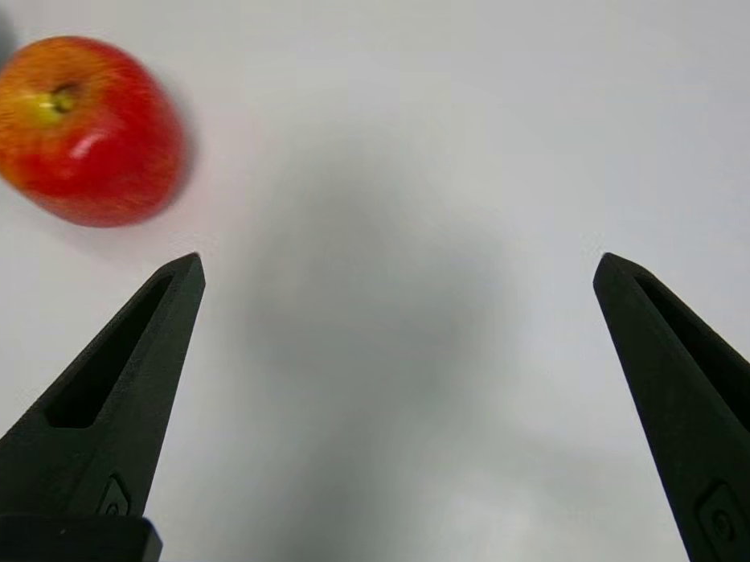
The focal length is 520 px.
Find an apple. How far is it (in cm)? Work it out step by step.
Location: (81, 133)
Opposite edges: (39, 205), (136, 60)
Apparent span = √((136 - 39)² + (205 - 60)²) = 174 px
Physical span ≈ 8.4 cm
Distance from the camera = focal length · physical span / apparent span = 520 · 8.4 / 174 = 25.1 cm
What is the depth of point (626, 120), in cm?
29.8
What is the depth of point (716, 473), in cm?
8.2
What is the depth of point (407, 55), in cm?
31.6
